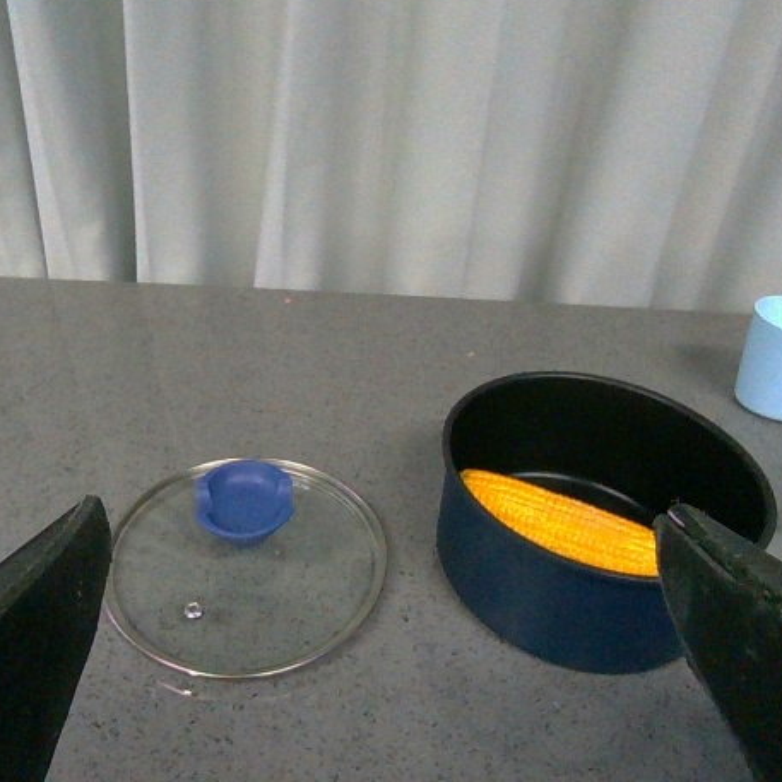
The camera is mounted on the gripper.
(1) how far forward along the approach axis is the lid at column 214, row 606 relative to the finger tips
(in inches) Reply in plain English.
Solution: Only counting the approach direction, the lid at column 214, row 606 is forward of the fingertip plane by 7.4 inches.
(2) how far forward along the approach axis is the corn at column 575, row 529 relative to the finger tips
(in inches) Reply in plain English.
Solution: Only counting the approach direction, the corn at column 575, row 529 is forward of the fingertip plane by 7.9 inches.
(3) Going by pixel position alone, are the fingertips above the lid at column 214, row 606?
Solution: Yes.
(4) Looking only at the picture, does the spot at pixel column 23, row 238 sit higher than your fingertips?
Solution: Yes.
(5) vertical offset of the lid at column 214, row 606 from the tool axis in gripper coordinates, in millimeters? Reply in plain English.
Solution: In the gripper's own frame, the vertical correction needed to align with the lid at column 214, row 606 is 228 millimeters down.
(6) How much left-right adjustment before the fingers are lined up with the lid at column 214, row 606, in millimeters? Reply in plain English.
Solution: With respect to the gripper tips, the lateral displacement of the lid at column 214, row 606 is 63 millimeters left.
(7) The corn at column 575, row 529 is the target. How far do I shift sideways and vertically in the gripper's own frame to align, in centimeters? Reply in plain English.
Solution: The in-plane displacement from the gripper axis to the corn at column 575, row 529 amounts to 13.4 centimeters right and 18.4 centimeters down.
